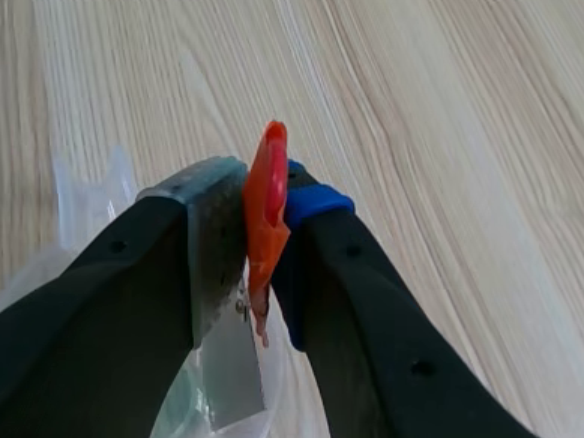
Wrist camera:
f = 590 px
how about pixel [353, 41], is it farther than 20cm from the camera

Yes.

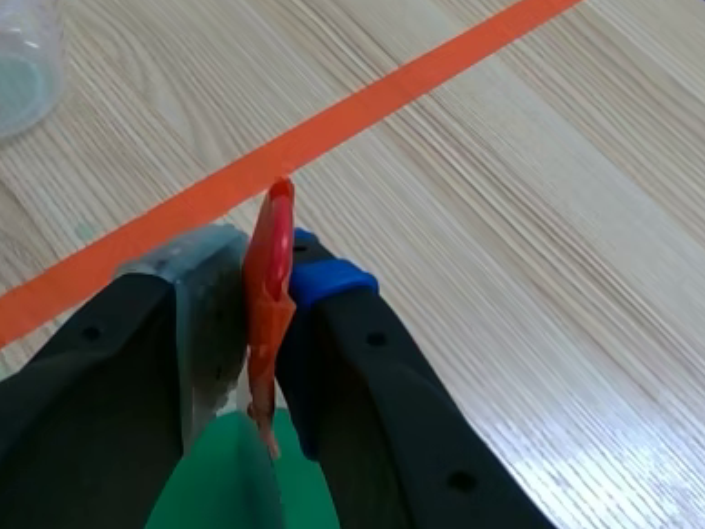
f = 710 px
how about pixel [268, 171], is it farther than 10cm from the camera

Yes.

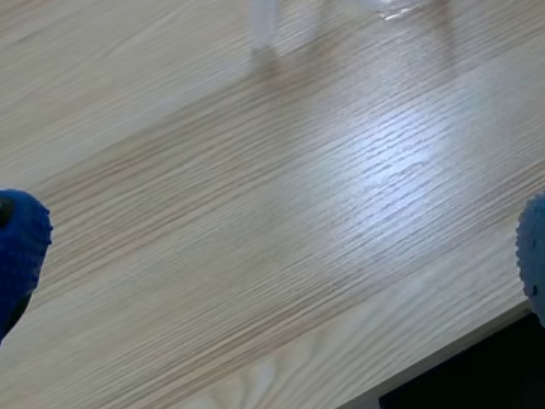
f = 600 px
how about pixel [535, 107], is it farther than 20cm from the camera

Yes.

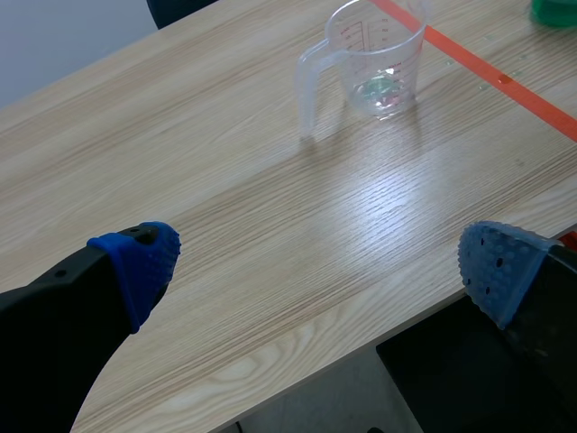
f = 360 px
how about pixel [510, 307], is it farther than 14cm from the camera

No.

